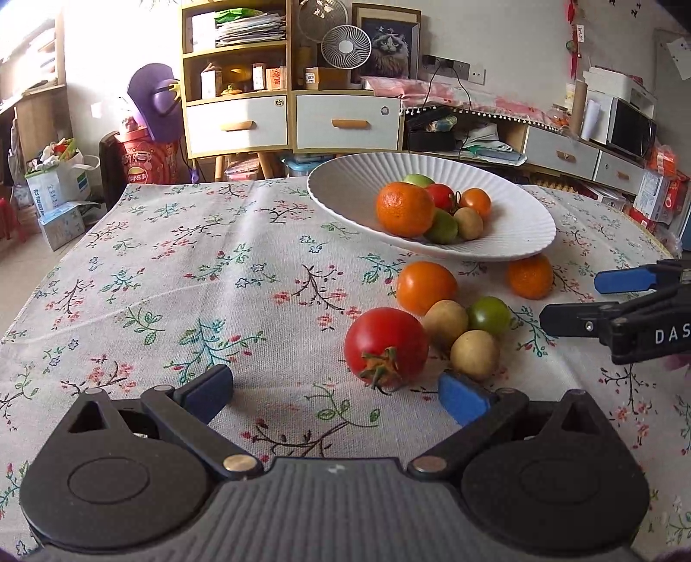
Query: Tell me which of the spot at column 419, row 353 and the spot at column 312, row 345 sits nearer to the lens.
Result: The spot at column 419, row 353
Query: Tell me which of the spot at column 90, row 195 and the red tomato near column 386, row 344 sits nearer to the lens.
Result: The red tomato near column 386, row 344
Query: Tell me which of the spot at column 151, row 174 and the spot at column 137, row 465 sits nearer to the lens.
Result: The spot at column 137, row 465
